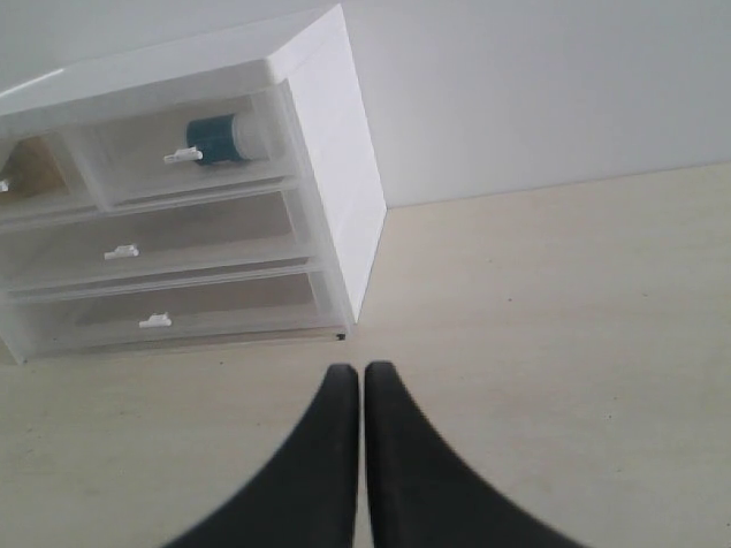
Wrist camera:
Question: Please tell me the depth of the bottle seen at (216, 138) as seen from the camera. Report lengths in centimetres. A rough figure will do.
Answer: Approx. 43 centimetres

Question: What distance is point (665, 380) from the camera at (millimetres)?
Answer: Approx. 380 millimetres

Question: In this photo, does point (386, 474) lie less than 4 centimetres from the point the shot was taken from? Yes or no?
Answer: No

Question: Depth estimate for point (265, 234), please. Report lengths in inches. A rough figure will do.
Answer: Approx. 19 inches

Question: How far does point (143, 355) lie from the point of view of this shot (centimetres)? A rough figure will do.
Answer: Approx. 55 centimetres

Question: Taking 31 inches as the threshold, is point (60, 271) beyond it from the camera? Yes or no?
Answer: No

